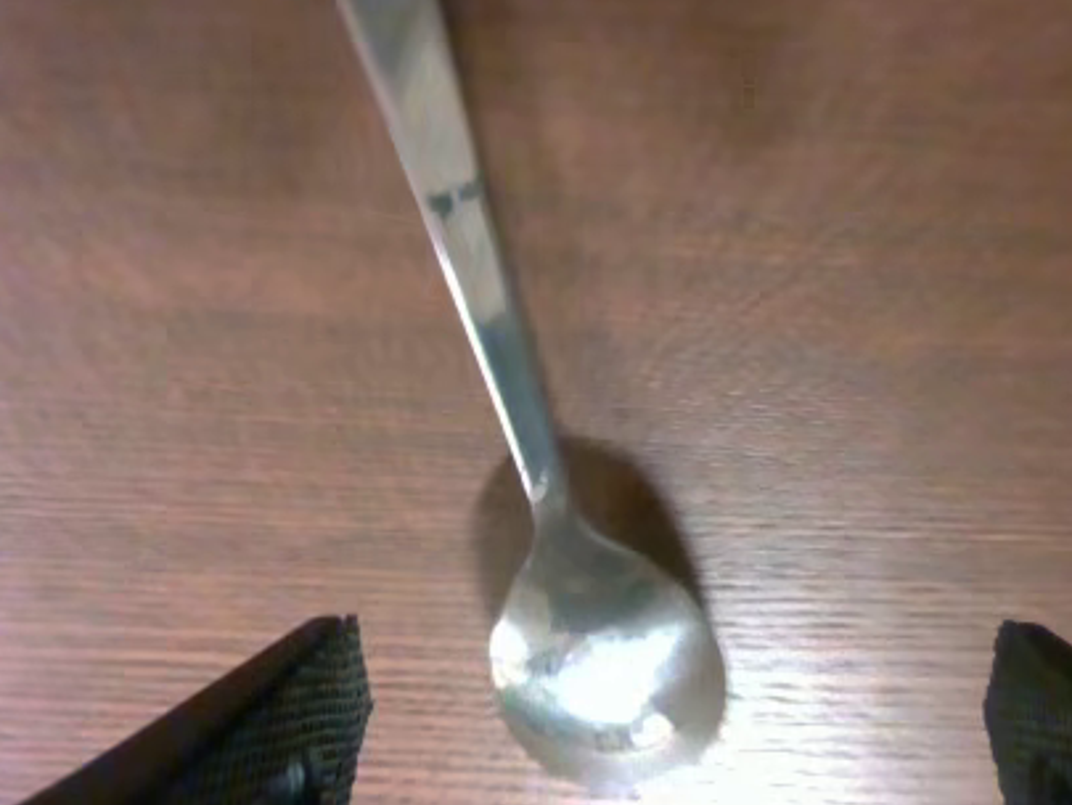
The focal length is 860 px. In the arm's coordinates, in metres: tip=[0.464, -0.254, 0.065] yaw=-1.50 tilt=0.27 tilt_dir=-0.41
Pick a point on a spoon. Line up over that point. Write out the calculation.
Spoon: pixel (602, 644)
Spot straight below the gripper: (621, 459)
Error right in the picture ≈ -0.005 m
Error up in the picture ≈ -0.029 m
Picture right, in the arm's axes = (cos(yaw), sin(yaw)) = (cos(-1.50), sin(-1.50)) = (0.071, -0.997)
Picture up, in the arm's axes = (-sin(yaw), cos(yaw)) = (0.997, 0.071)
Move = error right × picture right + error up × picture up = -0.005 × (0.071, -0.997) + (-0.029) × (0.997, 0.071) = (-0.029, 0.003) m
Goal = tip + move = (0.464, -0.254) + (-0.029, 0.003) = (0.435, -0.251) m
Length of the move = √((-0.029)² + 0.003²) = 0.029 m
Already lined up (within 0.02 m)? 0.029 ≥ 0.02, so no
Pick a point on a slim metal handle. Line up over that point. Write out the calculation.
Slim metal handle: pixel (395, 54)
Spot straight below the gripper: (621, 459)
Error right in the picture ≈ -0.038 m
Error up in the picture ≈ 0.073 m
Picture right, in the arm's axes = (cos(yaw), sin(yaw)) = (cos(-1.50), sin(-1.50)) = (0.071, -0.997)
Picture up, in the arm's axes = (-sin(yaw), cos(yaw)) = (0.997, 0.071)
Move = error right × picture right + error up × picture up = -0.038 × (0.071, -0.997) + 0.073 × (0.997, 0.071) = (0.070, 0.043) m
Goal = tip + move = (0.464, -0.254) + (0.070, 0.043) = (0.534, -0.211) m
Length of the move = √(0.070² + 0.043²) = 0.082 m
Already lined up (within 0.02 m)? 0.082 ≥ 0.02, so no
